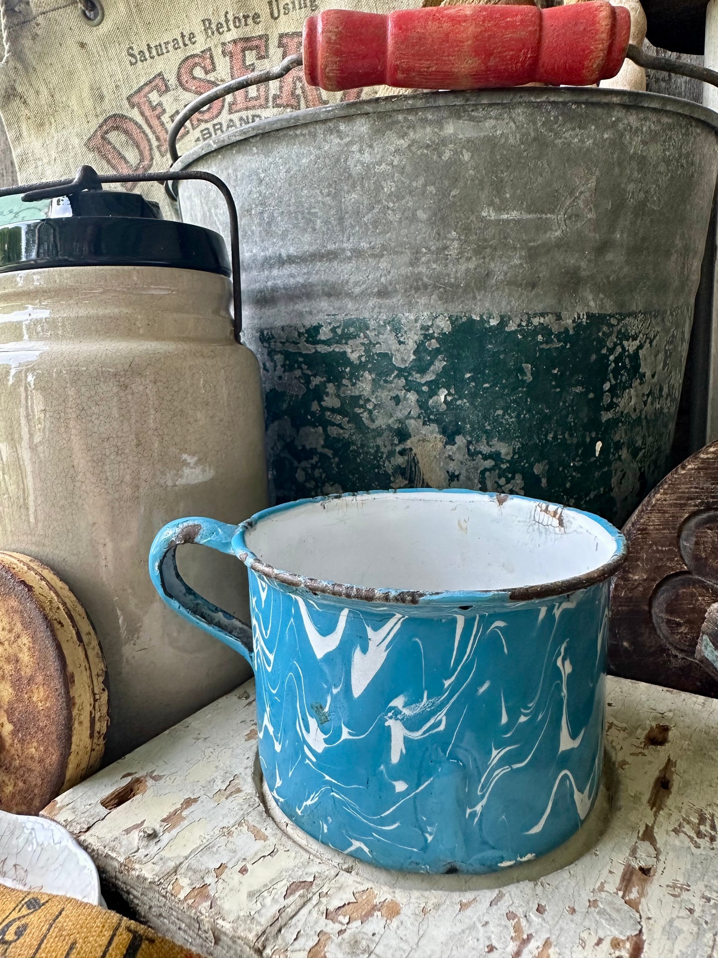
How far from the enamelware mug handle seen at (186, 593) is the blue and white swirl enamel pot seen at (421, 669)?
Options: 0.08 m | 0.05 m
0.08 m
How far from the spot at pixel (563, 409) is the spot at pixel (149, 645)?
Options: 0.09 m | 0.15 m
0.15 m
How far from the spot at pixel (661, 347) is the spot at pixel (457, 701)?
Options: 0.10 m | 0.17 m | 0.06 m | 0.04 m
0.17 m
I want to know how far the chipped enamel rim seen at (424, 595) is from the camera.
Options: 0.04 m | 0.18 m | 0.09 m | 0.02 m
0.18 m
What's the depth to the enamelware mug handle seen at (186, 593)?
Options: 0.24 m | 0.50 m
0.24 m
